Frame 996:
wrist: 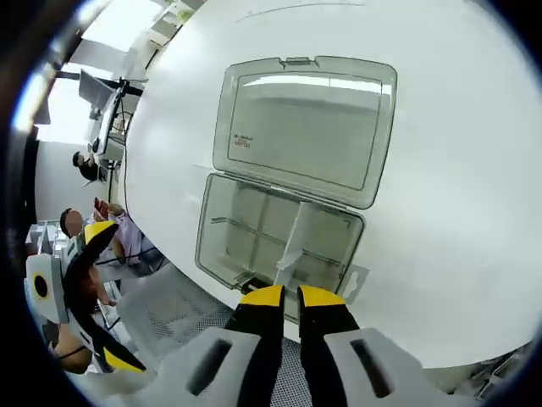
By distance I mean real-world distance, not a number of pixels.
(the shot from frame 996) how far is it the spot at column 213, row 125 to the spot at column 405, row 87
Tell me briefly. Looks like 10.8 inches.
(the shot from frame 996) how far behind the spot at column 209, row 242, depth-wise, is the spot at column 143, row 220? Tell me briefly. The gap is 5.5 inches.
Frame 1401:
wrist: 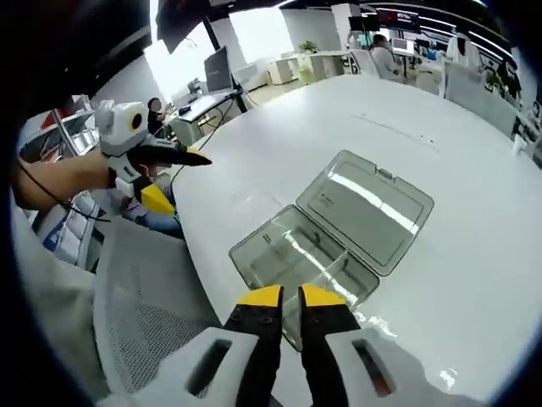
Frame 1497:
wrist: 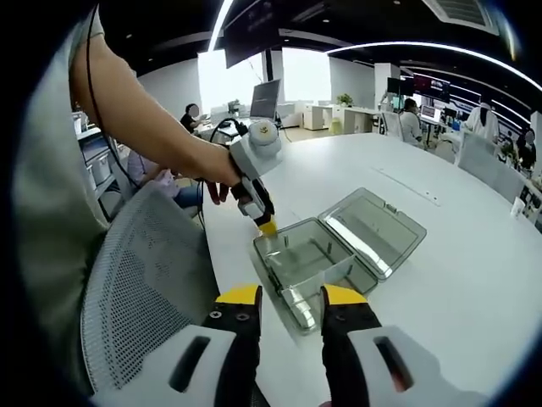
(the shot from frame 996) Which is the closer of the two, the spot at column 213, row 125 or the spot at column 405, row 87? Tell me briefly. the spot at column 405, row 87
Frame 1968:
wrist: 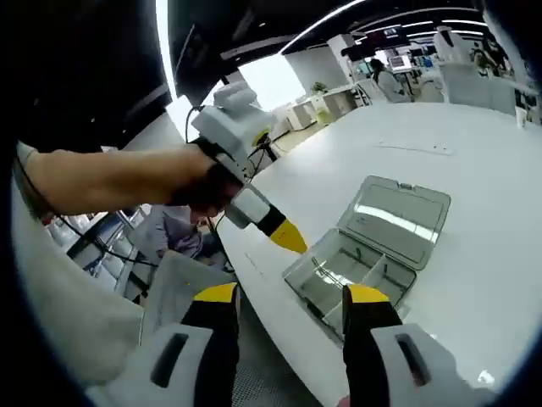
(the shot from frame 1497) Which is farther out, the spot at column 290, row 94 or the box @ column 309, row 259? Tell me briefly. The spot at column 290, row 94 is deeper.
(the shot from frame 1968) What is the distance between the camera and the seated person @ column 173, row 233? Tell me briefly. It's about 37.3 inches away.
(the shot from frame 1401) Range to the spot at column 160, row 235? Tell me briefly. 11.2 inches.
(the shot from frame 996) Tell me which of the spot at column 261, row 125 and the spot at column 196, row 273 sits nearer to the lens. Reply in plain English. The spot at column 261, row 125, by the look of it.
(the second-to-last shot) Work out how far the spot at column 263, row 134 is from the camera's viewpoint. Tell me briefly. It's 8.8 inches away.
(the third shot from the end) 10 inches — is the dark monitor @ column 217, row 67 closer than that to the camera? No
